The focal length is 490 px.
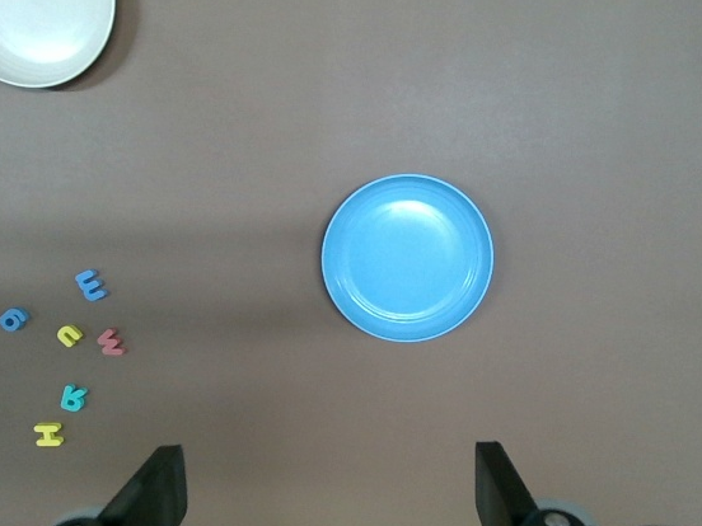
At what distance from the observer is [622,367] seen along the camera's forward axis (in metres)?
0.60

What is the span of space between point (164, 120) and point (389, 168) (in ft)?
0.87

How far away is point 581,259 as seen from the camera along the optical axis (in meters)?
0.58

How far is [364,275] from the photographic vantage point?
0.59 meters

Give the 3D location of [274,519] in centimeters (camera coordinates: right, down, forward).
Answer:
(-10.5, 35.1, 66.7)

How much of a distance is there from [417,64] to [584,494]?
23.12 inches

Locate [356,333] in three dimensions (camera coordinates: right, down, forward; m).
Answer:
(0.007, 0.088, 0.611)

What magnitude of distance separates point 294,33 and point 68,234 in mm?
362

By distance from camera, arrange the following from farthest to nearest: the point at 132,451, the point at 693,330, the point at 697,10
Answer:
the point at 132,451, the point at 693,330, the point at 697,10

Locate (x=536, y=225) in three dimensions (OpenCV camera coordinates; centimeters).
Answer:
(21.8, -4.4, 57.4)

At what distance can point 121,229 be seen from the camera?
60.1 cm

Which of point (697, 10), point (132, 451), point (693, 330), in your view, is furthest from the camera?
point (132, 451)

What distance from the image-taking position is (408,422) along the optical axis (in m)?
0.63

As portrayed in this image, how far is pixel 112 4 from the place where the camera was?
1.729ft

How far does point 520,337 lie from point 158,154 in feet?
1.60

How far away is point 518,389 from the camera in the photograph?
24.14 inches

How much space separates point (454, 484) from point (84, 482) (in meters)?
0.50

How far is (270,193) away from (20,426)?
464 millimetres

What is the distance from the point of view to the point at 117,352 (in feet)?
2.05

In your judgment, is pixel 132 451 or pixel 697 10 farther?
pixel 132 451

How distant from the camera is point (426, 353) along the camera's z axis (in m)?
0.61

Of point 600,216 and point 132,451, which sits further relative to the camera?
point 132,451

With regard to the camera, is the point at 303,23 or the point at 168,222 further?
the point at 168,222
